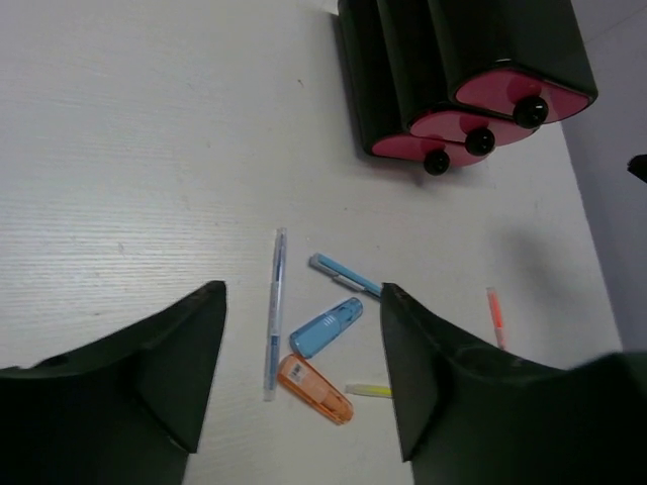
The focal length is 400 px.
Of the two, the surface at 440,421 and the blue marker @ 326,328, which is closest to the camera? Answer in JSON.
=> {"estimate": "surface at 440,421"}
What depth does the camera see the blue pen @ 344,275 at in millimetres? Answer in JSON.
=> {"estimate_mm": 391}
Determine the additional camera distance of the surface at 282,18 over the thin grey-purple pen @ 274,313. [millimetres] Answer in JSON.
=> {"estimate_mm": 90}
Range to the orange marker @ 316,389 in millimetres? Answer in JSON.
=> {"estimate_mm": 348}
Does the gap between the lens and the surface at 522,238 exceed 400mm? Answer in JSON.
=> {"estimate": true}
